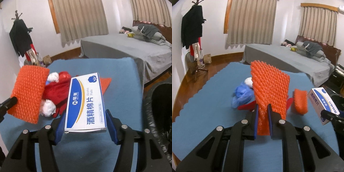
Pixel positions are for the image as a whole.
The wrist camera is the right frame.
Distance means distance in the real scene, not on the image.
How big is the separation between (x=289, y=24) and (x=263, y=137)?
388.2 cm

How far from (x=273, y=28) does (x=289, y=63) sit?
2.23 meters

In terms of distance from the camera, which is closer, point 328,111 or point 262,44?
point 328,111

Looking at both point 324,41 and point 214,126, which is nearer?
point 214,126

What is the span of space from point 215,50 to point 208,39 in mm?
414

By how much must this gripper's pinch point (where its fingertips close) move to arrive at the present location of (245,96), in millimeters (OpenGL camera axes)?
(-51, 2, -140)

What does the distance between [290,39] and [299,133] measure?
372.7 centimetres

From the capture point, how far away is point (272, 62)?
3.927 feet

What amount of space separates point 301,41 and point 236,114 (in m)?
3.32

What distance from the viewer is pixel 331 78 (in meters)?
1.55

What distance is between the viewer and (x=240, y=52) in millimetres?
2378

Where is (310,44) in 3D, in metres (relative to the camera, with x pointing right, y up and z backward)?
(1.163, 0.931, -1.366)

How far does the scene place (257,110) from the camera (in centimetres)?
9.9

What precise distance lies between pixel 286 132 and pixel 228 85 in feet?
1.13

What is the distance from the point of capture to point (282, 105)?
0.13 metres

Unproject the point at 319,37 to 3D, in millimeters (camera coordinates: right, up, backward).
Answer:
(2006, 1643, -1762)

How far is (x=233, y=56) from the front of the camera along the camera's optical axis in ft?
7.65

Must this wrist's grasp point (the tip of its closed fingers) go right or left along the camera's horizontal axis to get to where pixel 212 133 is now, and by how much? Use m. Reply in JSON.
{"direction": "left", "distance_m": 0.050}

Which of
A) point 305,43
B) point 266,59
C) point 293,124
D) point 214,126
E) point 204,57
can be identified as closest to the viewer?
point 214,126

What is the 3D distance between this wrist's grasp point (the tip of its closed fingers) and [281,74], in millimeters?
69

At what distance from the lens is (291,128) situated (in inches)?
2.43

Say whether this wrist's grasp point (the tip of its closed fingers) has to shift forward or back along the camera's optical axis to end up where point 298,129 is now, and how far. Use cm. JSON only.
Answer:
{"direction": "back", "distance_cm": 6.5}

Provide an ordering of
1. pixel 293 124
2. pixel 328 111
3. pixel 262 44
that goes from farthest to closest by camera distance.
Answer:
pixel 262 44 > pixel 293 124 > pixel 328 111

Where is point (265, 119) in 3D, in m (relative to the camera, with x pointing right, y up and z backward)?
(0.010, -0.046, -0.106)

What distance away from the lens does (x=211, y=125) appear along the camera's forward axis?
19.3 centimetres

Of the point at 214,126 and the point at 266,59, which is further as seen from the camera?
the point at 266,59

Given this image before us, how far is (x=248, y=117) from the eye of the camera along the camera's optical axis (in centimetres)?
8.6
